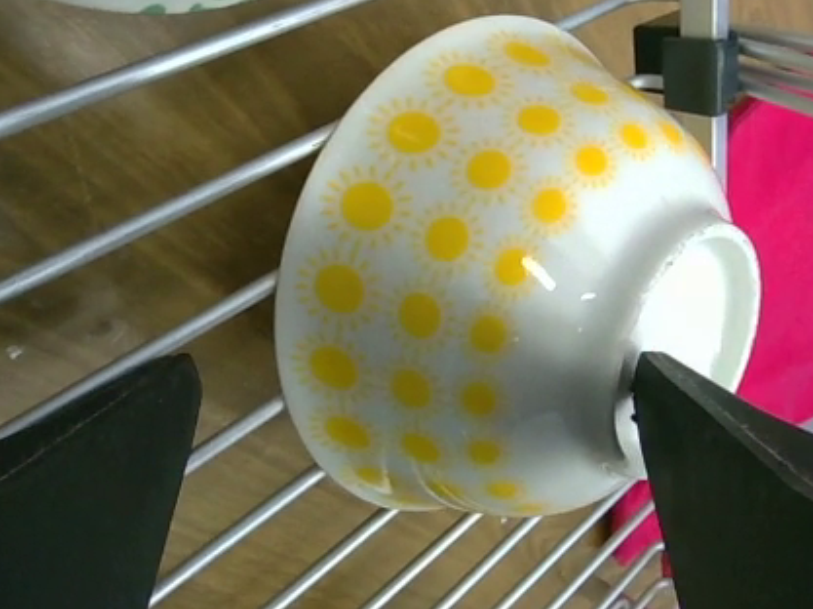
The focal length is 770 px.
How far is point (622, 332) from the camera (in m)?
0.130
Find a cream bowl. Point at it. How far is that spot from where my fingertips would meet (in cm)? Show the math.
Where the fingertips would meet: pixel (410, 371), depth ≈ 14.9 cm
Cream bowl: pixel (511, 227), depth ≈ 12.9 cm
Forward = object depth − fingertip depth = 12.9 − 14.9 = -2.0 cm
Right of the fingertips ≈ 1.8 cm
Down from the fingertips ≈ -2.7 cm
Distance = √(forward² + right² + down²) = √((-2.0)² + 1.8² + (-2.7)²) = 3.8 cm
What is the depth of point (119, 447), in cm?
11.6
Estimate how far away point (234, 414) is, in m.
0.202
